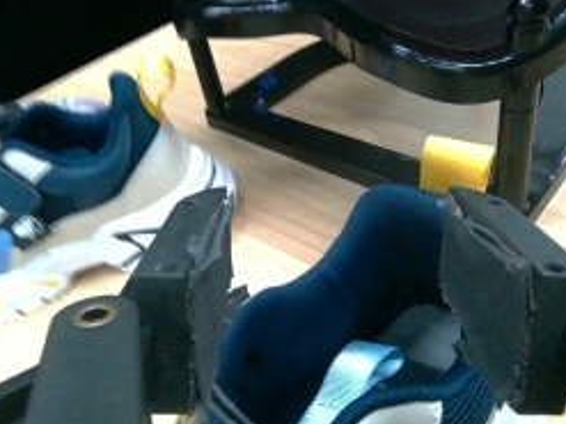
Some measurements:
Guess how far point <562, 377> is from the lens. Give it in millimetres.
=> Approximately 73 millimetres.
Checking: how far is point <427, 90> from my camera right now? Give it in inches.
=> Close to 8.7 inches.
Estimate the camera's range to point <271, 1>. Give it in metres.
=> I'd estimate 0.294 metres.
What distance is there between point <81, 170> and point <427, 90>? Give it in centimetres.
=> About 17.7 centimetres.
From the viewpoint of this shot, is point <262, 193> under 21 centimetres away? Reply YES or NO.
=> NO
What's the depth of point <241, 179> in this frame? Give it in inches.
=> That's 13.9 inches.
